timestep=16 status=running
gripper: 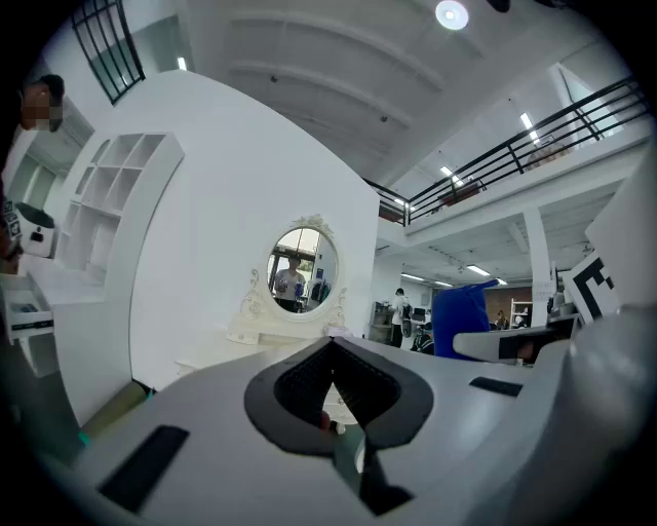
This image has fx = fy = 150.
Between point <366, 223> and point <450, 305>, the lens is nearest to point <450, 305>.
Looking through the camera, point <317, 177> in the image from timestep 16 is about 1082mm away.
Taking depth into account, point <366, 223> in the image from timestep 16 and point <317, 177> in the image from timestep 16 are 507mm apart.
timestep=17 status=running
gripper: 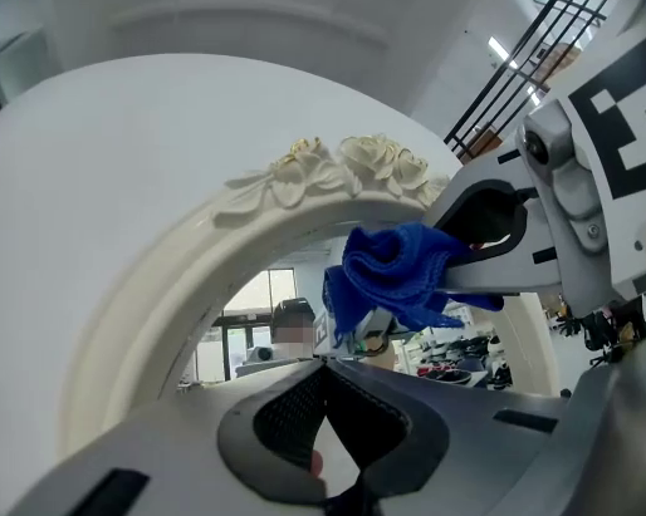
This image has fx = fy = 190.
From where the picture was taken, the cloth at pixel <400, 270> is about 102mm away.
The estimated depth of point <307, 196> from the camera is 136mm.
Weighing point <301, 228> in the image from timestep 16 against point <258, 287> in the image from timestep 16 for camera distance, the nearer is point <258, 287> in the image from timestep 16.
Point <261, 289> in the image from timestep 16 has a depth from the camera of 846mm.
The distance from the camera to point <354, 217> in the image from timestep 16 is 1144mm.
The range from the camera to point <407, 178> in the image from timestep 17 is 176mm.
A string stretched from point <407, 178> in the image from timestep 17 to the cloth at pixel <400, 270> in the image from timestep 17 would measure 121mm.
